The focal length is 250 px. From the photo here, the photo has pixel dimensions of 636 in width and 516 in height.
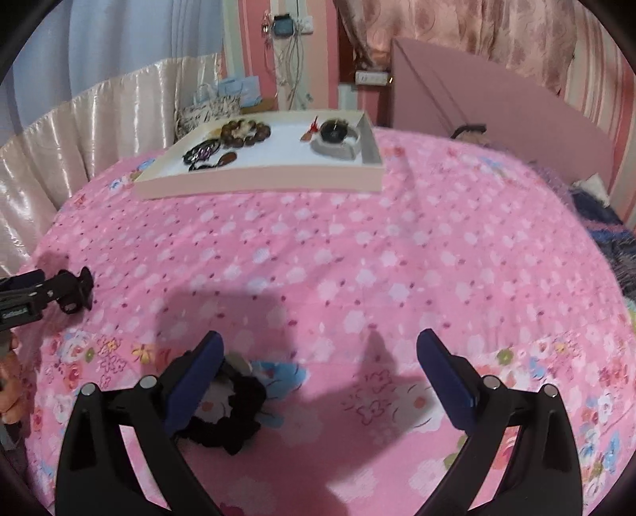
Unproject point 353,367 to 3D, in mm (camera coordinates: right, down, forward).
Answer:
(20, 64, 135)

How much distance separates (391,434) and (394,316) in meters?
0.078

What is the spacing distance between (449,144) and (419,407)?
1.383ft

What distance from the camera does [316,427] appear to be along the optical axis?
0.363 ft

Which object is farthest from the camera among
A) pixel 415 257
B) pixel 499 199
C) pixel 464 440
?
pixel 499 199

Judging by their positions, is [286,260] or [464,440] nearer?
[464,440]

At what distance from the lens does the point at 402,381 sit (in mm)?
127

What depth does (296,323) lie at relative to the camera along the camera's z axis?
0.516ft

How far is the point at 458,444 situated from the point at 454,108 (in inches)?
47.11

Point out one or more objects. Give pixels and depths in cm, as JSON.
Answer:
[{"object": "black scrunchie", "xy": [234, 412], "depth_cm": 10.6}]

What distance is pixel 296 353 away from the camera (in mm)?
142

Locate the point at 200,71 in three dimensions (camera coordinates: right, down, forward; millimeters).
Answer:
(-562, -899, 797)

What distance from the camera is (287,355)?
142mm

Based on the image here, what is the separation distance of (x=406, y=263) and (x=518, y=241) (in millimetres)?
145

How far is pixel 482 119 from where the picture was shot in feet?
2.693

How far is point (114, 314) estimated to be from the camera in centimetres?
15.8

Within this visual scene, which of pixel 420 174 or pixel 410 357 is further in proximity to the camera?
pixel 420 174

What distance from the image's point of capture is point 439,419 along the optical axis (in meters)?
0.106
